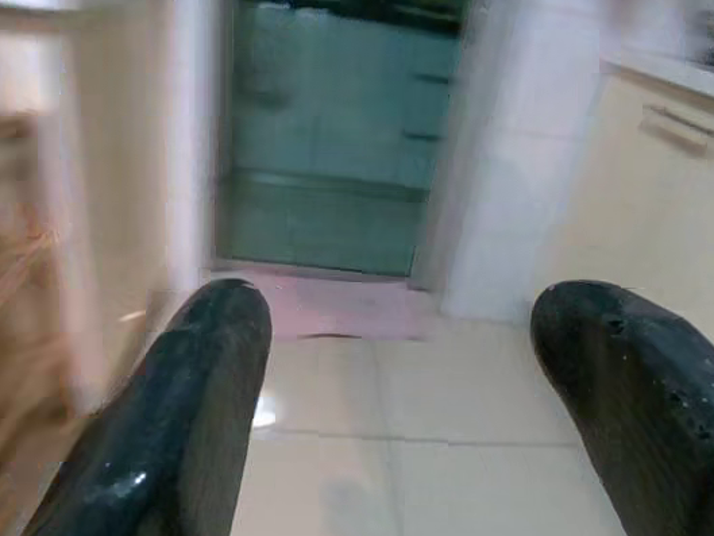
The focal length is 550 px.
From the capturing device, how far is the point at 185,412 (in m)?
0.062

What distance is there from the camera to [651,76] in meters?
1.019

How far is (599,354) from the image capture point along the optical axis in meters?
0.080

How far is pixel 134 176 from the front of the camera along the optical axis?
1.006 m

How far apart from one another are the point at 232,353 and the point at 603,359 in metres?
0.053

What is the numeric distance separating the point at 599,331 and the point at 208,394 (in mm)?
55

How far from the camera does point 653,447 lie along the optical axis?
0.069 meters

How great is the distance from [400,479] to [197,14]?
96.4 cm

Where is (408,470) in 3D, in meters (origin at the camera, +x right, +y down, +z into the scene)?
(0.094, 0.370, 1.011)

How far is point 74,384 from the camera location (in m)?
0.903

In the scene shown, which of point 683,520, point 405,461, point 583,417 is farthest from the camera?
point 405,461

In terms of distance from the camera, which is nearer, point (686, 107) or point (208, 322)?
point (208, 322)

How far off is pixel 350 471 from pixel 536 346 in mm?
957

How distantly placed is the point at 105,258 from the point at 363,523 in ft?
2.010

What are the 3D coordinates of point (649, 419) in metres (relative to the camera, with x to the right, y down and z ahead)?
(0.037, 0.019, 0.069)

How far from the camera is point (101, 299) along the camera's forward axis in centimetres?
92.6

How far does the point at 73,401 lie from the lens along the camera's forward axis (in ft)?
2.992

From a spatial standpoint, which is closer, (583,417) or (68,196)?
(583,417)

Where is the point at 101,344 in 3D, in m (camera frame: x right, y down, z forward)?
(-0.436, 0.132, 0.948)

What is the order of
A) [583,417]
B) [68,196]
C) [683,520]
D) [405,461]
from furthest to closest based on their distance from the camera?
[405,461] > [68,196] > [583,417] > [683,520]

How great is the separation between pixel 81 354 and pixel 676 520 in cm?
96.1

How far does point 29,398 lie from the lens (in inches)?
32.53
